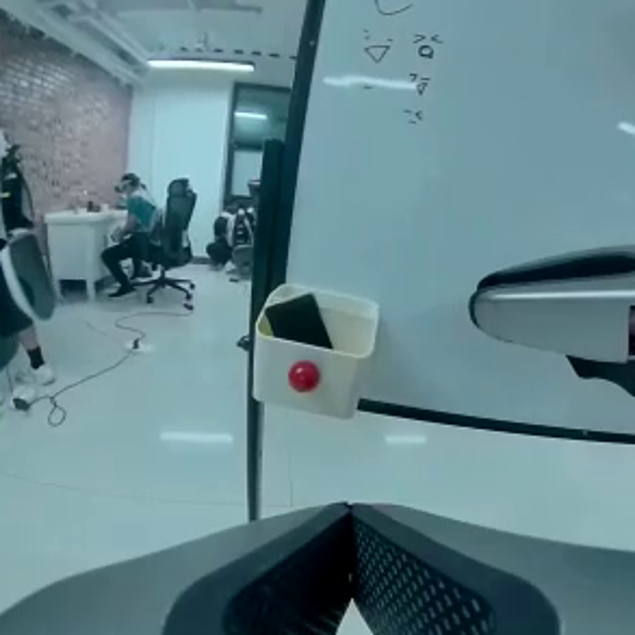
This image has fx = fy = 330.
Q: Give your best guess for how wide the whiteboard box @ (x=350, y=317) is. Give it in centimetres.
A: About 11.1 cm.
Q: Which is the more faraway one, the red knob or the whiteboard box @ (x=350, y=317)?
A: The whiteboard box.
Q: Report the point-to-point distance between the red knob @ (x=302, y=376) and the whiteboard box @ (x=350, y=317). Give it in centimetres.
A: About 11.3 cm.
